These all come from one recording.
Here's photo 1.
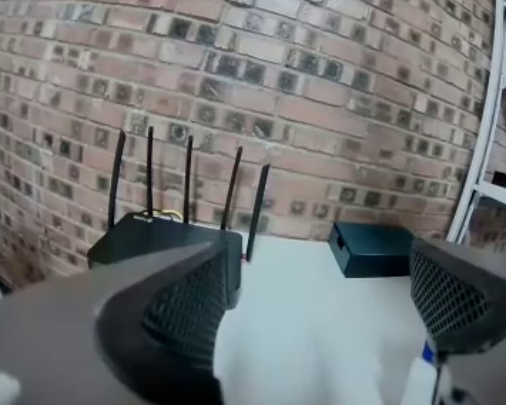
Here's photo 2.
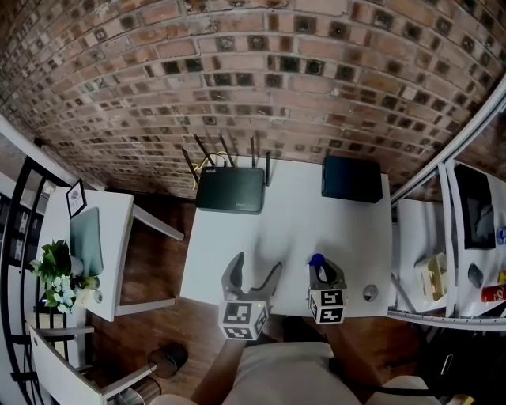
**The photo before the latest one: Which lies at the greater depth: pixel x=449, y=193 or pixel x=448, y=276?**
pixel x=449, y=193

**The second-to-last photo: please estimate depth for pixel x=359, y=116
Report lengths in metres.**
0.454

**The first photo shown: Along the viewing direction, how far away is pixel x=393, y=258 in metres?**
0.435

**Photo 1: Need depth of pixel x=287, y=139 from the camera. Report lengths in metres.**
0.492

